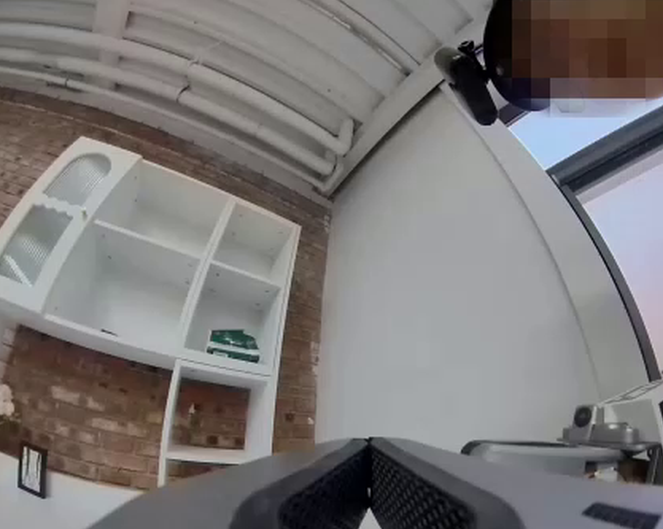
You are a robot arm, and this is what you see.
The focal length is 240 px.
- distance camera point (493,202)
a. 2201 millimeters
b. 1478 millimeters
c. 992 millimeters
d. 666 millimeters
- d. 666 millimeters
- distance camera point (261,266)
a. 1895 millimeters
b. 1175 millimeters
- b. 1175 millimeters
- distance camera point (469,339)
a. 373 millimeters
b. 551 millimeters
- b. 551 millimeters
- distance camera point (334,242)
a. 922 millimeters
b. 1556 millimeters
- b. 1556 millimeters
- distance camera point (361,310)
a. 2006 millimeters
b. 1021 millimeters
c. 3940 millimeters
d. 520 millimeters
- b. 1021 millimeters
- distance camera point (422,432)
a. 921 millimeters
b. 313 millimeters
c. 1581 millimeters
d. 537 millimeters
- d. 537 millimeters
